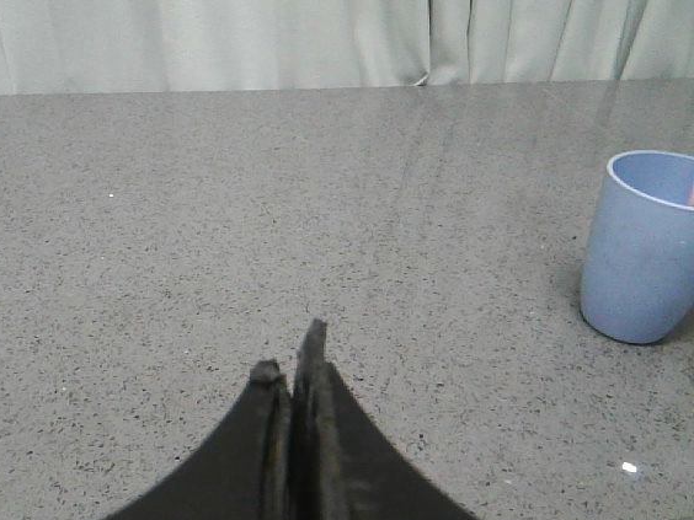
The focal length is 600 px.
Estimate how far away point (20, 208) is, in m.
0.52
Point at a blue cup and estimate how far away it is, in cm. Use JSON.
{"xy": [638, 273], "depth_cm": 35.3}
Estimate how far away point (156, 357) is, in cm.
37.1
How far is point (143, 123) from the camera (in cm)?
68.4
